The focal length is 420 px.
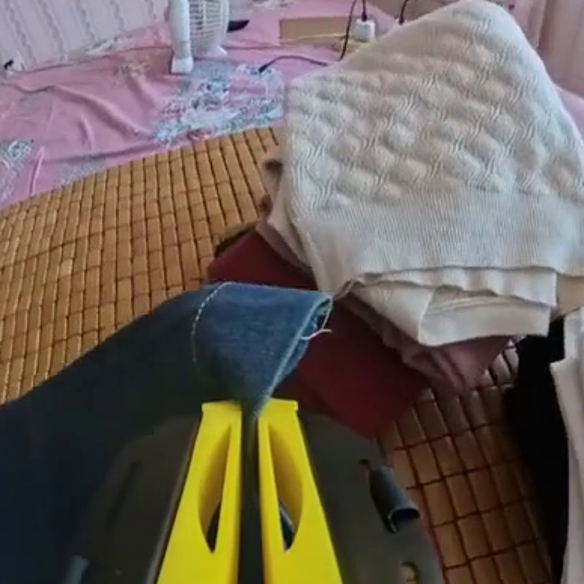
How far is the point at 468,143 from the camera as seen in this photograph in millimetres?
328

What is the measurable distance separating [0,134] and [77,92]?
264mm

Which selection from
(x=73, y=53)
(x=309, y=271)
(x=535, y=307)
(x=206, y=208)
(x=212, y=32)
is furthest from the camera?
(x=73, y=53)

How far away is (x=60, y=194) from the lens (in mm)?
773

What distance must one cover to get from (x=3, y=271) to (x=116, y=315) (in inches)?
11.48

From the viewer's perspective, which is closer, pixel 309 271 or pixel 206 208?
pixel 309 271

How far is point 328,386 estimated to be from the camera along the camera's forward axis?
36.4cm

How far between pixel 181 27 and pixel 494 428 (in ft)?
3.726

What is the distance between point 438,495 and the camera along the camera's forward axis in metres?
0.355

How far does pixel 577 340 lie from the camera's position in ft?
0.783

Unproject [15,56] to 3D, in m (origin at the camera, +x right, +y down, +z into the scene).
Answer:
(-1.127, -1.096, 1.493)

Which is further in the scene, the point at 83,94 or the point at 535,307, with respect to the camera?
the point at 83,94

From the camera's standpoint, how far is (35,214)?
2.438 feet

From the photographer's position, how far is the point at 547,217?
312mm

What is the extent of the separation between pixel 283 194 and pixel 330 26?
1223 mm

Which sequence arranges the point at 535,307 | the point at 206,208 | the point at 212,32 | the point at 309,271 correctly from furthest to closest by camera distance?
the point at 212,32
the point at 206,208
the point at 309,271
the point at 535,307

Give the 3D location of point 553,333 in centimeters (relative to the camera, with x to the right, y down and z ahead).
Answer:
(20.7, 2.2, 30.4)

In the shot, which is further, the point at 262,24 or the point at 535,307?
the point at 262,24

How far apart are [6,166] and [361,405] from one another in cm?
105.3

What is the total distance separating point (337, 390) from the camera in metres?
0.363

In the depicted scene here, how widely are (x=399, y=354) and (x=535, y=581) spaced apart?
0.820 feet

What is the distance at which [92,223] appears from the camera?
0.690 metres

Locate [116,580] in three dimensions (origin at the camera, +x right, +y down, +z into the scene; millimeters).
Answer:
(-30, 47, 56)
